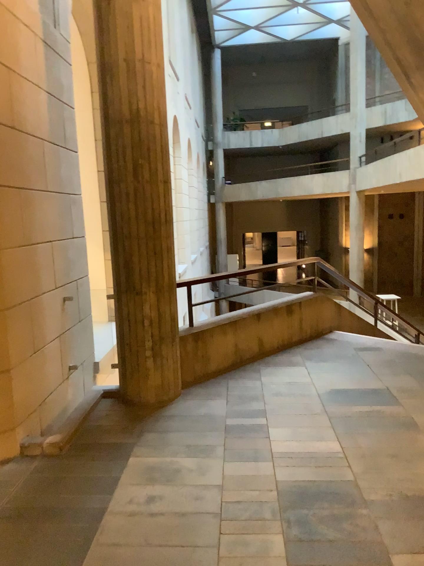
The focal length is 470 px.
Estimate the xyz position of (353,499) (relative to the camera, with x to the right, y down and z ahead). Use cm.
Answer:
(75, 117, 247)

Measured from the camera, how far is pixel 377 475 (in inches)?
106

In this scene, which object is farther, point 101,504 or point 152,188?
point 152,188

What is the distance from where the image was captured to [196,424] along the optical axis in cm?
342

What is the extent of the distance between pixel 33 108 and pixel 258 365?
306cm

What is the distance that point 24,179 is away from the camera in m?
3.19

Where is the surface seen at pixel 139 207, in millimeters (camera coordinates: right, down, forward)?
(-555, -531, 3621)

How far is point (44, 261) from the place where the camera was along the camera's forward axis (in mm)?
3480

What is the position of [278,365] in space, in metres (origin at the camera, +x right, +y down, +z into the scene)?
(0.67, 0.88, 4.69)

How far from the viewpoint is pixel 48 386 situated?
11.6 ft

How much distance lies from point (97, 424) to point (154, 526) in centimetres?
128

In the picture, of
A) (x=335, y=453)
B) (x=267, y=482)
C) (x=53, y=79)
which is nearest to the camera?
(x=267, y=482)

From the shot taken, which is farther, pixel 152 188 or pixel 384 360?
pixel 384 360

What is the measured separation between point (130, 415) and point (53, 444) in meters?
0.66

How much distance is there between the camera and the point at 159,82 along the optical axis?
3.55 meters

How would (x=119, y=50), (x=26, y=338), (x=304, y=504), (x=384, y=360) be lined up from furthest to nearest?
(x=384, y=360), (x=119, y=50), (x=26, y=338), (x=304, y=504)

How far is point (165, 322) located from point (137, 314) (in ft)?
0.80

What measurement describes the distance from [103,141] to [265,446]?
2480 mm

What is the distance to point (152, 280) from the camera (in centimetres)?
369

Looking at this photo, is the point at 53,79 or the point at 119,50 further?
the point at 53,79

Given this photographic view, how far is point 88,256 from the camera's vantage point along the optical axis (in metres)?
4.57

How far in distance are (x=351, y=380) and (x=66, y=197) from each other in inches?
116

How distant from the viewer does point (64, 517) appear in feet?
7.90
